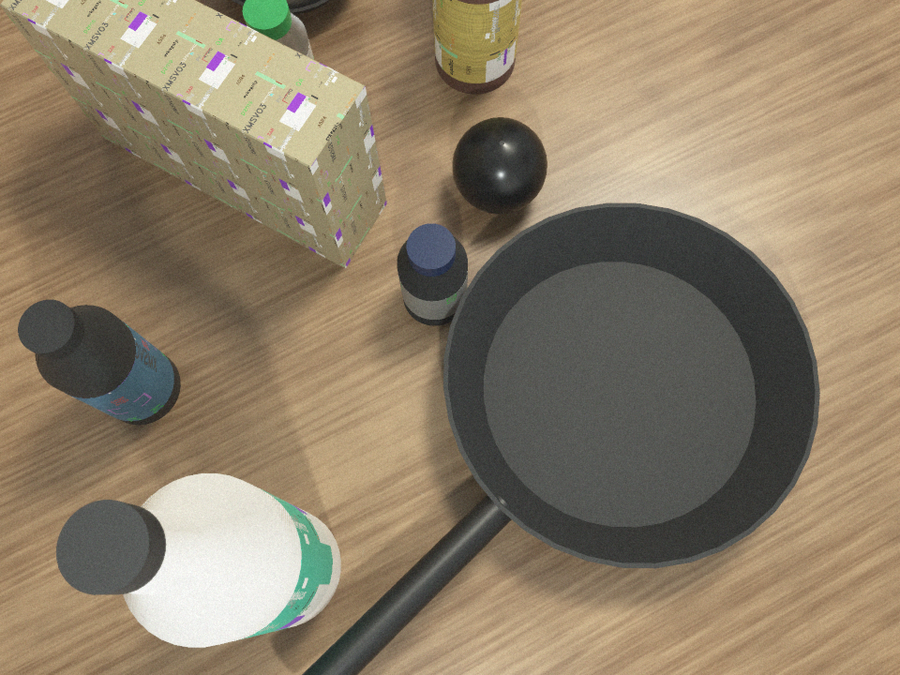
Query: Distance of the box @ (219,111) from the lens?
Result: 48.5 centimetres.
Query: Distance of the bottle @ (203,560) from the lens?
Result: 33.9 centimetres.
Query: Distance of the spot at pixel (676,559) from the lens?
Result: 52.6 centimetres.
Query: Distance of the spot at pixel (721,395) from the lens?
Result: 59.5 centimetres.
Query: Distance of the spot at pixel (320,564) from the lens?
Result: 48.4 centimetres.
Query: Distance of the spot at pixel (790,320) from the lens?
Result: 57.1 centimetres.
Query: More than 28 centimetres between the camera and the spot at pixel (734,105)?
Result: Yes.
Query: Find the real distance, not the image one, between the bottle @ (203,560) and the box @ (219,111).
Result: 26.0 centimetres.
